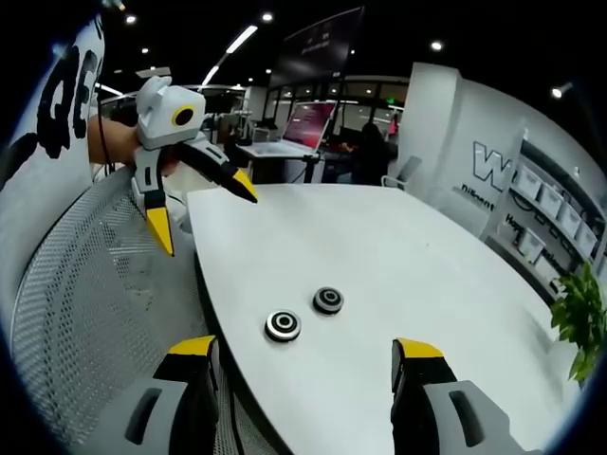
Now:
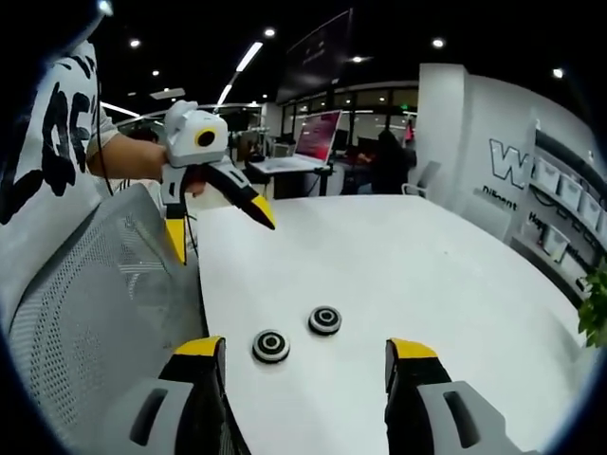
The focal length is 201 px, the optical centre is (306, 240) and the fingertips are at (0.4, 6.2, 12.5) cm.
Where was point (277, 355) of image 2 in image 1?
[290, 334]
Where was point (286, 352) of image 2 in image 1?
[298, 330]
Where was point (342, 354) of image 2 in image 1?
[347, 332]
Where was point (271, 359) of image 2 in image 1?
[285, 338]
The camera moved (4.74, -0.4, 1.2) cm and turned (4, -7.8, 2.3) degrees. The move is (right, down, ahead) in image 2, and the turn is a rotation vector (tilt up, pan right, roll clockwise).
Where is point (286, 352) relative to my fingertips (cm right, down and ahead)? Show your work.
In image 1: (298, 330)
Lens distortion: large, but it has little effect on this depth
Without the rotation = (298, 330) rotated by (-4, 7.8, -2.3) degrees = (330, 348)
Parallax in x = 330 - 286 = 44 px
Pixels from centre = 330 - 306 = 24 px
Depth = (focal length × move right - pixels from centre × move ahead) / parallax = (201 × 4.74 - 24 × 1.2) / 44 = (952.74 - 28.8) / 44 = 923.94 / 44 = 21.0 cm
Right of the camera ≈ -2.3 cm
Down from the camera ≈ 13.2 cm
Offset = (right, down, depth) - fingertips = (-2.3, 13.2, 21.0) - (0.4, 6.2, 12.5) = (-2.7, 7.0, 8.5) cm
Would the fingertips close on that exact spot? no
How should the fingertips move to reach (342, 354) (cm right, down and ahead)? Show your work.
In image 1: (347, 332)
Lens distortion: large, but it has little effect on this depth
Without the rotation = (347, 332) rotated by (-4, 7.8, -2.3) degrees = (383, 351)
Parallax in x = 383 - 342 = 41 px
Pixels from centre = 383 - 306 = 77 px
Depth = (focal length × move right - pixels from centre × move ahead) / parallax = (201 × 4.74 - 77 × 1.2) / 41 = (952.74 - 92.4) / 41 = 860.34 / 41 = 21.0 cm
Right of the camera ≈ 4.4 cm
Down from the camera ≈ 13.7 cm
Offset = (right, down, depth) - fingertips = (4.4, 13.7, 21.0) - (0.4, 6.2, 12.5) = (4.0, 7.5, 8.5) cm
Would the fingertips close on that exact spot? no
